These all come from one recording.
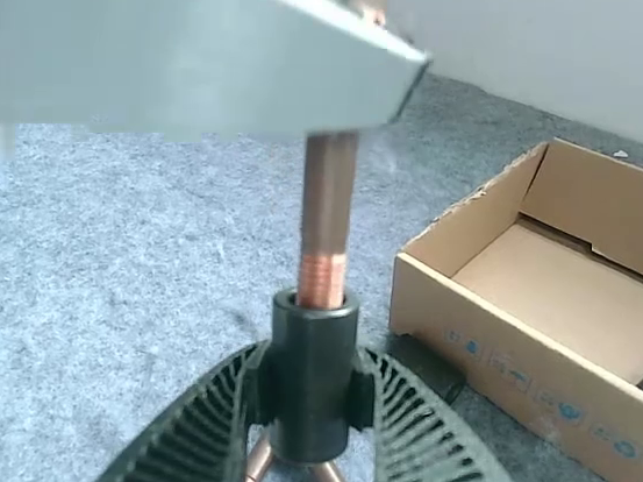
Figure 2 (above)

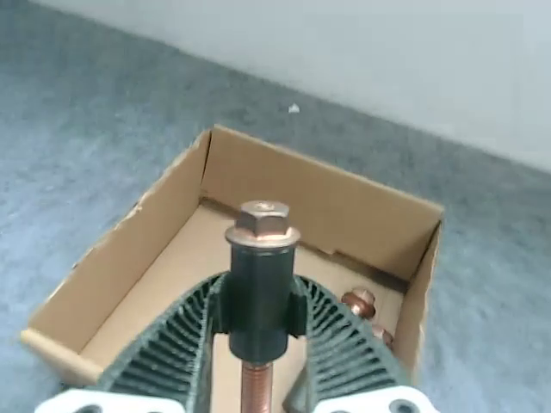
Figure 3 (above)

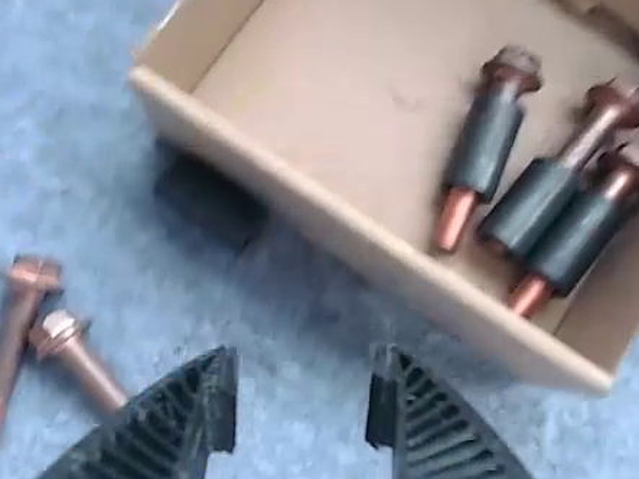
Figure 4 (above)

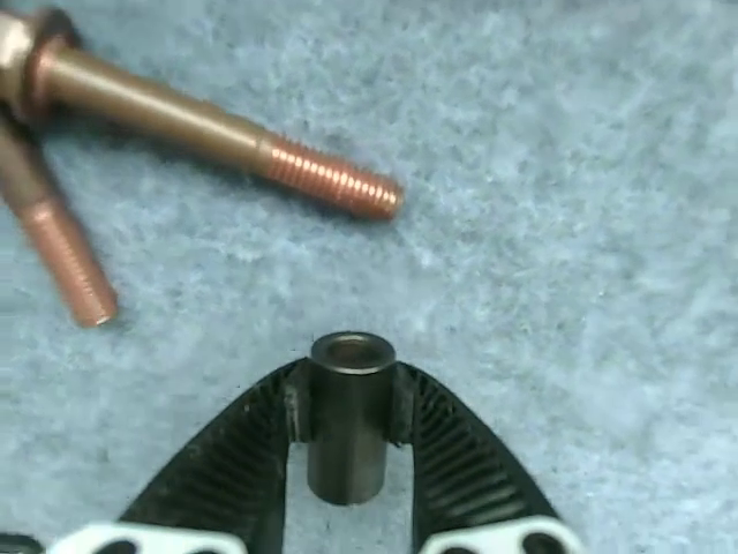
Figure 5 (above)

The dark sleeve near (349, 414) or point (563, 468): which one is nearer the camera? The dark sleeve near (349, 414).
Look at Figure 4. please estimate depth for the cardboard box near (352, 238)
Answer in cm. 18.2 centimetres.
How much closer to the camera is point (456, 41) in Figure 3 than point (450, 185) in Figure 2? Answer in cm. 6.9 centimetres.
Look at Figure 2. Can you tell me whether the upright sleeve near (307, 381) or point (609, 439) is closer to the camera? The upright sleeve near (307, 381).
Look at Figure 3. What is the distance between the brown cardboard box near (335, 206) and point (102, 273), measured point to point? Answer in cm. 13.6 centimetres.
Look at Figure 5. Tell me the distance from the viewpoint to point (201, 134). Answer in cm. 9.4 centimetres.
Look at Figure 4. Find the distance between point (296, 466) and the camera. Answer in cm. 20.8 centimetres.
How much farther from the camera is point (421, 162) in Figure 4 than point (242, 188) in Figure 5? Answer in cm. 12.0 centimetres.
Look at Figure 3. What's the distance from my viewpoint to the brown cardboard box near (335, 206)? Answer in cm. 24.2 centimetres.
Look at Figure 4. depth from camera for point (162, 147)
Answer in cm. 22.2 centimetres.
